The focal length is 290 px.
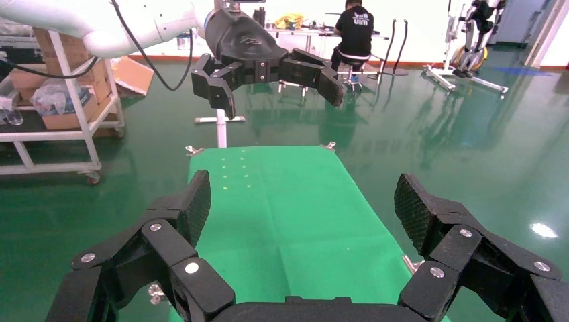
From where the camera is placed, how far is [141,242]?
0.336 feet

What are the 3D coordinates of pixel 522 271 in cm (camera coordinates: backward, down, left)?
(-8.8, 3.3, -7.2)

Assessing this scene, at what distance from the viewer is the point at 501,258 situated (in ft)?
0.312

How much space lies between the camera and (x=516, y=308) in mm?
90

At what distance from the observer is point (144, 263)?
97 millimetres

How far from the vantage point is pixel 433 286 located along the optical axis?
0.079 meters

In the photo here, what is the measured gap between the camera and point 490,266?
94 mm

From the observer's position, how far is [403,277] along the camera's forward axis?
73.9 centimetres

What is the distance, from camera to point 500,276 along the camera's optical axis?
9.3cm

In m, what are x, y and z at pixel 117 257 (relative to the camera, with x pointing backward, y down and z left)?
(-0.092, 0.030, 0.053)

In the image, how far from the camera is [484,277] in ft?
0.315
